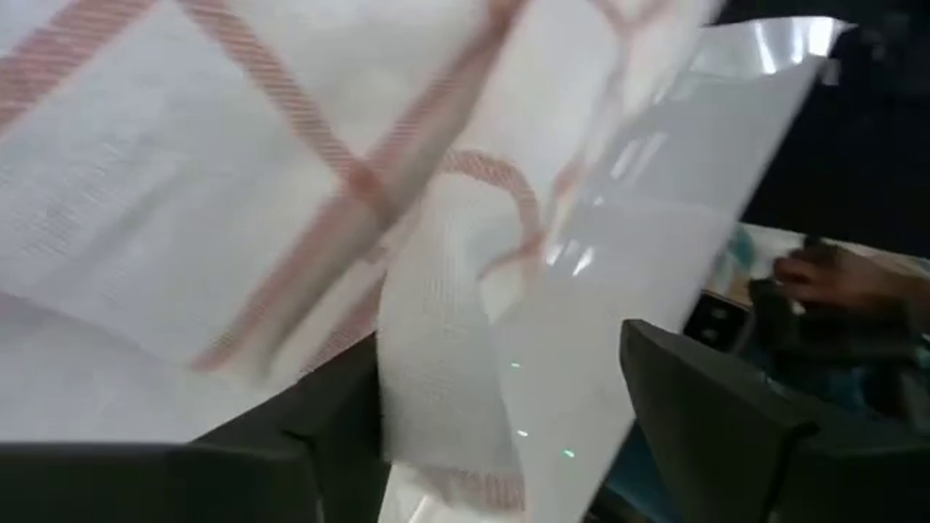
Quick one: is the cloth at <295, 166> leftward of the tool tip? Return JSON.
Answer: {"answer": true}
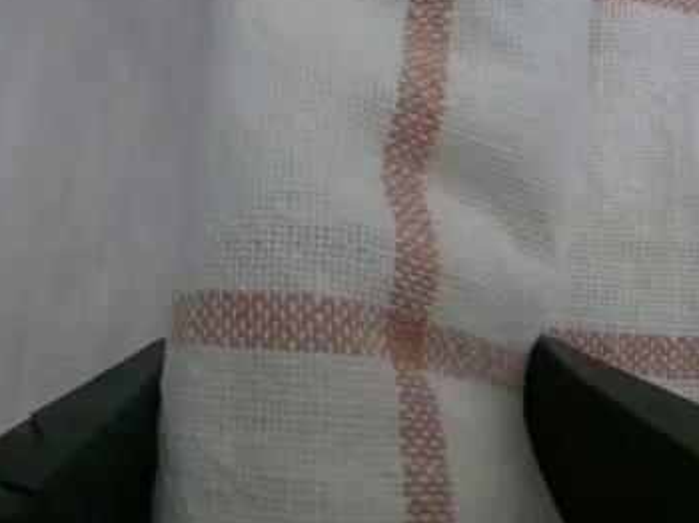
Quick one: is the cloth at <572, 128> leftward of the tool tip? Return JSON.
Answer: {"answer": false}
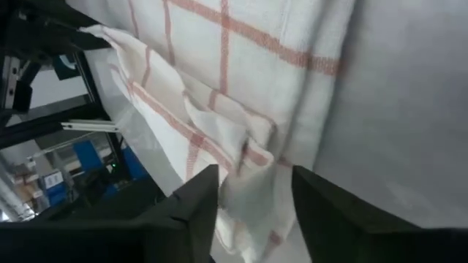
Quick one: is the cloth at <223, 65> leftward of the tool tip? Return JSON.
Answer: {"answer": true}
